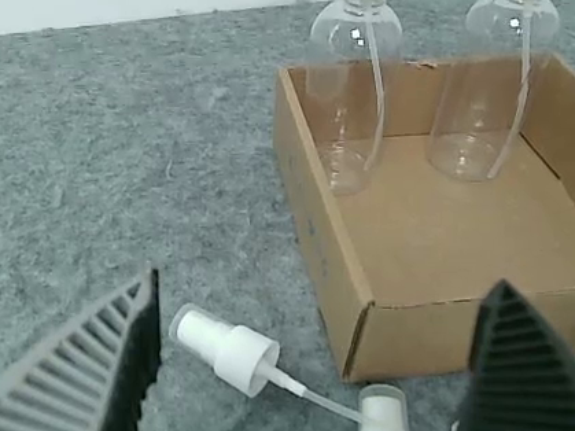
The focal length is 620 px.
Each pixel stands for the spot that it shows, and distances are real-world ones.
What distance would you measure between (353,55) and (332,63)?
12 millimetres

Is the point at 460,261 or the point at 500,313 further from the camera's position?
the point at 460,261

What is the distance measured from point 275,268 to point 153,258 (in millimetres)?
66

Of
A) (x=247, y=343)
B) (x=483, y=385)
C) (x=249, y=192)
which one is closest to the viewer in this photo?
(x=483, y=385)

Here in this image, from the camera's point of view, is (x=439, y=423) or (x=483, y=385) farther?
(x=439, y=423)

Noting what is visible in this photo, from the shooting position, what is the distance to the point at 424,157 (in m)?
0.397

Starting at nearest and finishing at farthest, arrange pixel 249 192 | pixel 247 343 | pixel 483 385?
pixel 483 385
pixel 247 343
pixel 249 192

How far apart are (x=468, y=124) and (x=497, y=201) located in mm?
48

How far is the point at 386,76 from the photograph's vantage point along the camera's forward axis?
33.2 centimetres

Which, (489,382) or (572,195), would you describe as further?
(572,195)

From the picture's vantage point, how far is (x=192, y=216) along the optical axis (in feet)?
1.154

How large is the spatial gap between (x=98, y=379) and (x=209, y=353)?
0.572ft

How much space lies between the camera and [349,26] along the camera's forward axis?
30.6 centimetres

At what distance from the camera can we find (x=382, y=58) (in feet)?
1.049

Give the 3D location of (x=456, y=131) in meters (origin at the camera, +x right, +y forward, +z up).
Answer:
(0.102, 0.385, 0.051)

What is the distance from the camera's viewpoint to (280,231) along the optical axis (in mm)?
346

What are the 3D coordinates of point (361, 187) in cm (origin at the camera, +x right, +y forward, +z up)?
(4.4, 37.4, 1.7)

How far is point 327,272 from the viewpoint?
0.928 feet

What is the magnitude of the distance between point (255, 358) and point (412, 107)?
8.15 inches

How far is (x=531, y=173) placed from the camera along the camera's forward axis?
0.394 metres

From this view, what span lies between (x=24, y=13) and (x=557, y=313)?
47.2 centimetres

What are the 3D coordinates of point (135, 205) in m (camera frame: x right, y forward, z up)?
(-0.089, 0.356, 0.006)

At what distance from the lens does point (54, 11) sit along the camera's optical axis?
520mm
